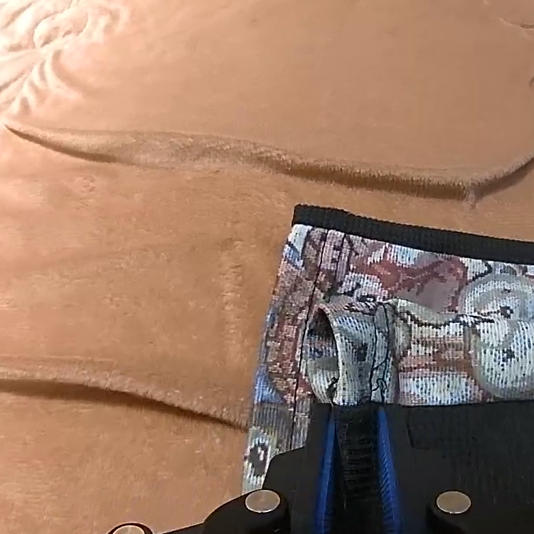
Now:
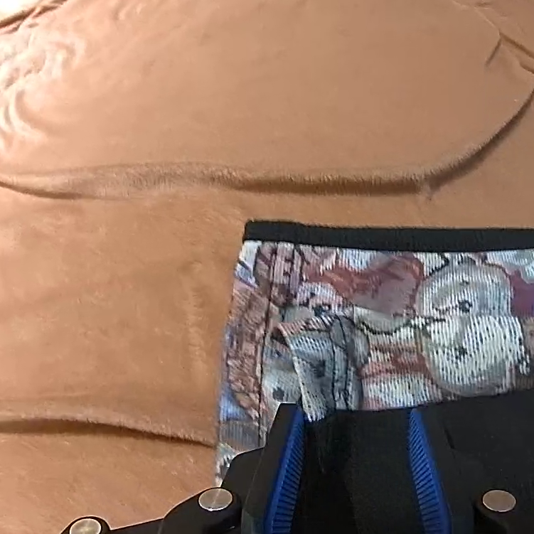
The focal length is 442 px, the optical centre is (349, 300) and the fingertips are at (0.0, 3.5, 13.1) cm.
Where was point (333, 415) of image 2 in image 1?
[366, 405]
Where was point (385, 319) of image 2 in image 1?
[433, 312]
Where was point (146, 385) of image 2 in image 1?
[174, 358]
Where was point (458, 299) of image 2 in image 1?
[500, 305]
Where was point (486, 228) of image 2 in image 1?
[527, 241]
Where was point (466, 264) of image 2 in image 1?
[508, 273]
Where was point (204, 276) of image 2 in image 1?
[244, 255]
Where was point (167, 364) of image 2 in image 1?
[199, 339]
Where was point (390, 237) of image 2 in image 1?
[437, 238]
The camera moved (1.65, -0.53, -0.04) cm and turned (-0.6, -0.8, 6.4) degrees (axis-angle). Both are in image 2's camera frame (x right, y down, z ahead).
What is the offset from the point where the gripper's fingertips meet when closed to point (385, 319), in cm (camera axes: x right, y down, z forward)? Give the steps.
Match in image 1: (433, 312)
Lens distortion: small
Without the rotation = (433, 312) rotated by (0.6, 0.8, -6.4) degrees = (440, 298)
Disparity in x = 440 − 385 = 55 px
Pixels from centre = 440 − 349 = 91 px
Depth = (focal length × move right − pixels from centre × move ahead) / disparity = (442 × 1.65 − 91 × (-0.04)) / 55 = (729.3 − (-3.64)) / 55 = 732.94 / 55 = 13.3 cm
Right of the camera = (x − centre x) × depth / focal length = (385 − 349) × 13.3 / 442 = 1.1 cm
Down from the camera = (y − centre y) × depth / focal length = (319 − 300) × 13.3 / 442 = 0.6 cm
From the fingertips = (right, down, depth) − fingertips = (1.1, 0.6, 13.3) − (0.0, 3.5, 13.1) = (1.1, -2.9, 0.2) cm
Between the fingers? no
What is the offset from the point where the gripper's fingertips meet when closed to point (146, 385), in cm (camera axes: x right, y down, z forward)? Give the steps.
Match in image 1: (174, 358)
Lens distortion: too large to triangulate
Depth ≈ 13.9 cm
Right of the camera ≈ -7.0 cm
Down from the camera ≈ 2.9 cm
From the fingertips = (right, down, depth) − fingertips = (-7.0, 2.9, 13.9) − (0.0, 3.5, 13.1) = (-7.0, -0.6, 0.8) cm
Between the fingers? no
